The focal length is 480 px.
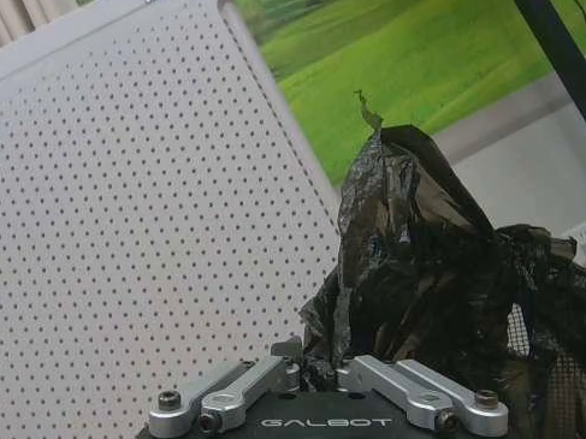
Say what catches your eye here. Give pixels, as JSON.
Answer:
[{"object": "crinkled black bag", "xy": [444, 273]}]

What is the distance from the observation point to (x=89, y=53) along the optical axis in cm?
61.7

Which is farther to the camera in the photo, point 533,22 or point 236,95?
point 533,22

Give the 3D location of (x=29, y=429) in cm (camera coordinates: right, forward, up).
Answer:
(-32.1, 55.6, -25.6)

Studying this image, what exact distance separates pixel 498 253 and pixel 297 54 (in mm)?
992

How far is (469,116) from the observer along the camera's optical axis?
1128mm

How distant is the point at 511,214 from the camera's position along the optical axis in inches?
43.20

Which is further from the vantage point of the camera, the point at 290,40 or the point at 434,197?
the point at 290,40

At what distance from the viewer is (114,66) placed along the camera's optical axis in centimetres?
61.3

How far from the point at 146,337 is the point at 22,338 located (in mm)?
156

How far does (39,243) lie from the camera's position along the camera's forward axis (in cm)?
58.6

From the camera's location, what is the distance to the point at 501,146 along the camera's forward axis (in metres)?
1.12

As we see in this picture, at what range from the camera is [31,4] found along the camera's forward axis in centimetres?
105.0

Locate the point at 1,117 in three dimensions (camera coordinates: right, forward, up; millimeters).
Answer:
(-375, 609, 131)

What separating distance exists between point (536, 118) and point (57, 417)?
112.8 cm

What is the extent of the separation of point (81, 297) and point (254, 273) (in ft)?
0.71

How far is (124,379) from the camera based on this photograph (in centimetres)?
56.0

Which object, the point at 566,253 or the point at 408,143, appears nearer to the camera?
the point at 408,143
